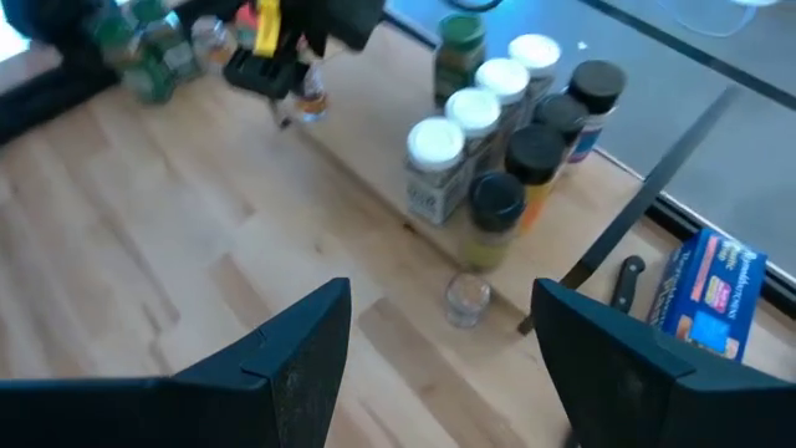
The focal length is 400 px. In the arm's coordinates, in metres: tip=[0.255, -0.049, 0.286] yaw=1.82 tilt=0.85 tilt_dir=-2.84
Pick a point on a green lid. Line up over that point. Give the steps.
Green lid: pixel (460, 31)
Spot straight below the gripper: (437, 397)
Offset right in the picture: about 0.032 m
Offset up in the picture: about 0.308 m
Picture right, in the arm's axes = (cos(yaw), sin(yaw)) = (cos(1.82), sin(1.82)) = (-0.247, 0.969)
Picture up, in the arm's axes = (-sin(yaw), cos(yaw)) = (-0.969, -0.247)
Move = offset right * picture right + offset up * picture up = 0.032 * (-0.247, 0.969) + 0.308 * (-0.969, -0.247) = (-0.306, -0.045) m
New position = tip + move = (0.255, -0.049) + (-0.306, -0.045) = (-0.051, -0.094) m
Length of the move = sqrt((-0.306)^2 + (-0.045)^2) = 0.309 m
Lined up before moving (within 0.02 m)? 0.309 >= 0.02, so no
